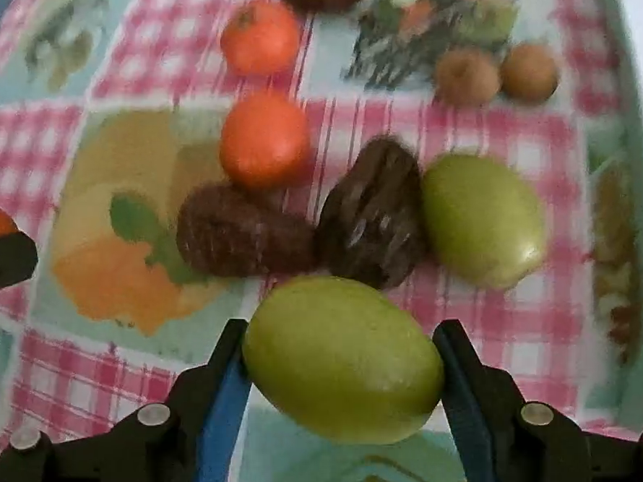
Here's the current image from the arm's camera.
<question>If I tell a helper to swap the green fruit at pixel (335,354) with the brown fruit at pixel (468,80), in which direction would they carry the green fruit at pixel (335,354) across the image, right or left?</question>
<answer>right</answer>
<question>After a horizontal flip of the picture, which one should I tell a viewer is the rightmost, the green fruit at pixel (335,354) or the brown fruit at pixel (468,80)?</question>
<answer>the green fruit</answer>
<question>Suppose scene points in front of the lens get negative z values. Which object's z is the minimum of the two, the orange at pixel (267,129) or the green fruit at pixel (335,354)?</question>
<answer>the orange</answer>
